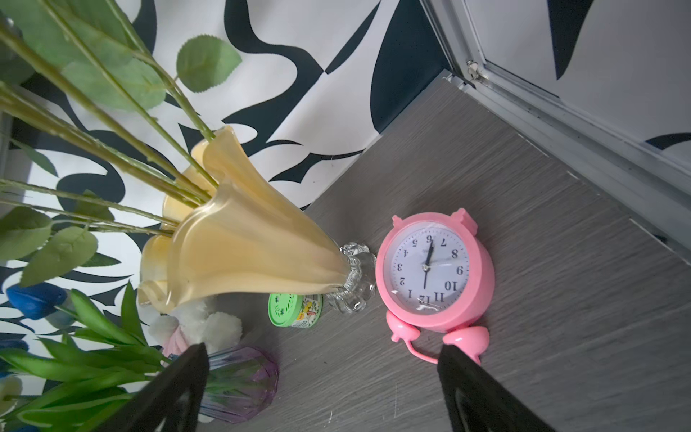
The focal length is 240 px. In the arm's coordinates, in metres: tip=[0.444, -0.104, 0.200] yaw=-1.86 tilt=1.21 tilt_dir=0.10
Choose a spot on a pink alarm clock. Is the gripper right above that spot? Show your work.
Pink alarm clock: at (435, 269)
Where the gripper would land: (487, 376)
Error right in the picture ≈ -0.012 m
Error up in the picture ≈ 0.083 m
Picture right, in the arm's axes = (cos(yaw), sin(yaw)) = (cos(-1.86), sin(-1.86)) = (-0.285, -0.958)
Picture up, in the arm's axes = (-sin(yaw), cos(yaw)) = (0.958, -0.285)
Move = error right · picture right + error up · picture up = -0.012 · (-0.285, -0.958) + 0.083 · (0.958, -0.285) = (0.083, -0.012) m
New position = tip + move = (0.444, -0.104) + (0.083, -0.012) = (0.527, -0.116) m
Distance to move = √(0.083² + (-0.012)²) = 0.084 m
Lined up (within 0.02 m)? 0.084 ≥ 0.02, so no
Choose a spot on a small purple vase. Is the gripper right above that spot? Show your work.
Small purple vase: at (243, 374)
Where the gripper would land: (487, 376)
Error right in the picture ≈ -0.287 m
Error up in the picture ≈ 0.005 m
Picture right, in the arm's axes = (cos(yaw), sin(yaw)) = (cos(-1.86), sin(-1.86)) = (-0.285, -0.958)
Picture up, in the arm's axes = (-sin(yaw), cos(yaw)) = (0.958, -0.285)
Move = error right · picture right + error up · picture up = -0.287 · (-0.285, -0.958) + 0.005 · (0.958, -0.285) = (0.087, 0.274) m
New position = tip + move = (0.444, -0.104) + (0.087, 0.274) = (0.531, 0.170) m
Distance to move = √(0.087² + 0.274²) = 0.287 m
Lined up (within 0.02 m)? 0.287 ≥ 0.02, so no
